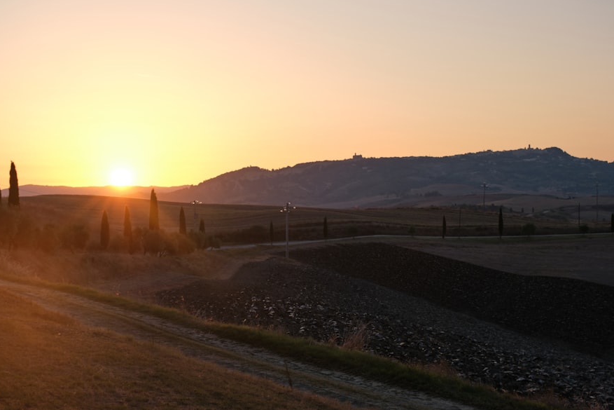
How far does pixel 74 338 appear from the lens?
16.4 metres

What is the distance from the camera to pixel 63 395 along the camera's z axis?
37.0 feet

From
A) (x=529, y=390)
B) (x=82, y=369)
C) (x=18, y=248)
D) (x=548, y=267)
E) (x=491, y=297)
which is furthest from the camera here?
(x=548, y=267)

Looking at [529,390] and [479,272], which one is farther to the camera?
[479,272]

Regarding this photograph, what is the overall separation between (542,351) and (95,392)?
30.7m

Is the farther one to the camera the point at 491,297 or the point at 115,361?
the point at 491,297

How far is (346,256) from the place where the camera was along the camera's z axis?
7100cm

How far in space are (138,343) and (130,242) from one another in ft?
132

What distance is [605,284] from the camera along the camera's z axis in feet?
188

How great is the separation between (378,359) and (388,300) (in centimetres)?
3018

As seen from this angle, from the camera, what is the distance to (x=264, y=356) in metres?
19.3

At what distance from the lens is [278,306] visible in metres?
36.0

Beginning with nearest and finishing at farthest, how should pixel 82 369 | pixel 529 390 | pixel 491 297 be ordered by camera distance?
pixel 82 369, pixel 529 390, pixel 491 297

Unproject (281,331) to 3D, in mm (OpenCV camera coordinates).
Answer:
(-1003, 4913, 23865)

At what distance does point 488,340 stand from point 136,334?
77.6ft

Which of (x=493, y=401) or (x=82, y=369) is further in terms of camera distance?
(x=493, y=401)

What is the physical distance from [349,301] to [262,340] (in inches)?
951

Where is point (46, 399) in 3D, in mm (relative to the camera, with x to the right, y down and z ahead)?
(-4603, 3442, 10888)

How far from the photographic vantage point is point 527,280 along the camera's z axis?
59.5 meters

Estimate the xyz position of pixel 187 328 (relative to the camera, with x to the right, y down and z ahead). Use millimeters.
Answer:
(-4327, 4484, 22410)

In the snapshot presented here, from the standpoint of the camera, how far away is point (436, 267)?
66.2 metres

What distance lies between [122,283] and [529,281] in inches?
1523

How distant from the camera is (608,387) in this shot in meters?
25.5
